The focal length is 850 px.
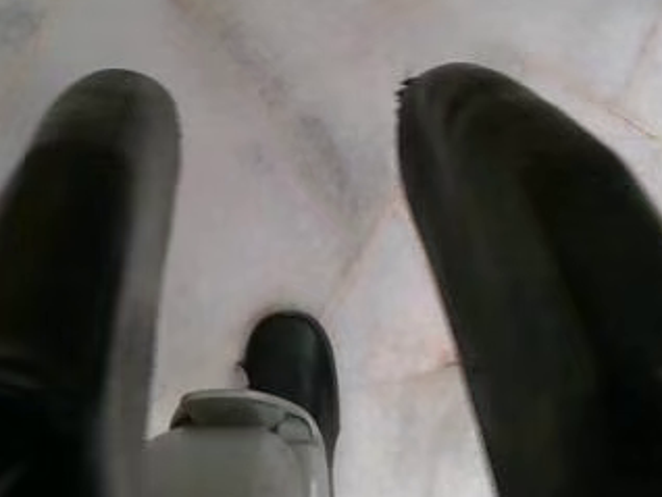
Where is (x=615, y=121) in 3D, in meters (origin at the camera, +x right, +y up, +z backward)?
(0.212, 0.096, -0.645)

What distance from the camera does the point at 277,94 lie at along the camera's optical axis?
0.631m

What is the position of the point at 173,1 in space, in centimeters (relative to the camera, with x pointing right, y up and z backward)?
(-12.0, 18.7, -62.7)

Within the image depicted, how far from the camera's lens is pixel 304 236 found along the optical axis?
63.5 centimetres

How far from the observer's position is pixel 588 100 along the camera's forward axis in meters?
0.642

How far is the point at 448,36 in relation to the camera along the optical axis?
634 millimetres

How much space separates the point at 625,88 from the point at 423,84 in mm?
582

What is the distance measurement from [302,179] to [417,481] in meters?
0.241

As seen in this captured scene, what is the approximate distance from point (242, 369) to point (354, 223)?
137 millimetres

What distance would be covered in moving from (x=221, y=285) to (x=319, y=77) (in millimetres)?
173

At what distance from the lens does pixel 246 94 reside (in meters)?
0.630

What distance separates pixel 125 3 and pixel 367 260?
26.7cm

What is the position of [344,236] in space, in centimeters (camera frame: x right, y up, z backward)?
(0.8, 1.0, -63.6)

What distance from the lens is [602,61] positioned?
64.2 centimetres

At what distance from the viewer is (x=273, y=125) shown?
0.632 metres

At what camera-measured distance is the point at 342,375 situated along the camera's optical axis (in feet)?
2.100

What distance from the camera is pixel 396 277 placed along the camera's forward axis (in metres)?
0.639
